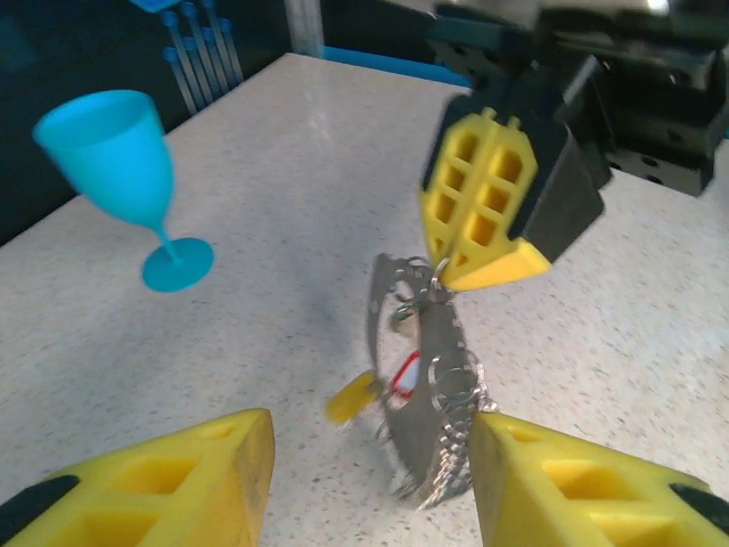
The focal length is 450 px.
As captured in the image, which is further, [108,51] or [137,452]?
[108,51]

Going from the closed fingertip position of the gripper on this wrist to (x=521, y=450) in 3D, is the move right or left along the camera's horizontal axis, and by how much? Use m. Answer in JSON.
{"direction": "right", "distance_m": 0.024}

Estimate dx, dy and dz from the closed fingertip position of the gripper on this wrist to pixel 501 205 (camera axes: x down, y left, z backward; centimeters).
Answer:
(-5.8, -4.7, -6.3)

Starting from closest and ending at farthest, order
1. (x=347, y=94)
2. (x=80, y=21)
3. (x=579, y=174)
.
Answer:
(x=579, y=174), (x=80, y=21), (x=347, y=94)

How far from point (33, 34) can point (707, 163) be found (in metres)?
0.599

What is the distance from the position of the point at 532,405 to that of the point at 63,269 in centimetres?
47.3

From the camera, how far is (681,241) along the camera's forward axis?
432 mm

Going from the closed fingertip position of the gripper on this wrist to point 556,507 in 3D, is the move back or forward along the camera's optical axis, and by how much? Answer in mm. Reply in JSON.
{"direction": "back", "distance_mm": 35}

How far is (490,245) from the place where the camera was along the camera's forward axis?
155 millimetres

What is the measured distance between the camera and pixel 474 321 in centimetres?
38.7

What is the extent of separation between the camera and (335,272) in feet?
1.425

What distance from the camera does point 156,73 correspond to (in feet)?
1.952

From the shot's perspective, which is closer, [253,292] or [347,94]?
[253,292]

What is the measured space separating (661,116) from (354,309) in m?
0.298

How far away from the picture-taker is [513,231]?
0.147 meters

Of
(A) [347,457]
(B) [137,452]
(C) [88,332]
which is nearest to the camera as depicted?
(B) [137,452]

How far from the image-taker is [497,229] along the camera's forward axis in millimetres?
152

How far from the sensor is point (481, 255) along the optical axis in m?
0.158

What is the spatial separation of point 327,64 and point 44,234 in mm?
497

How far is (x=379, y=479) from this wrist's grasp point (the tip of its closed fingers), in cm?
24.0

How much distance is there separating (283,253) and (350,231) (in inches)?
2.92

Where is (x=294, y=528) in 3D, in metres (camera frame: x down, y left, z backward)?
(0.168, 0.046, -0.289)

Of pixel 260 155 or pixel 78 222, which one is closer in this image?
pixel 78 222

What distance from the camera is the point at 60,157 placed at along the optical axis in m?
0.314

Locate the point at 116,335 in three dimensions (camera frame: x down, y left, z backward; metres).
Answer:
(0.057, 0.225, -0.400)

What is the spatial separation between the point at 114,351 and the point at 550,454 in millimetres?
407

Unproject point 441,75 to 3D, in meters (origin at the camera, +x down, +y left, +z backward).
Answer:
(-0.318, -0.124, -0.713)
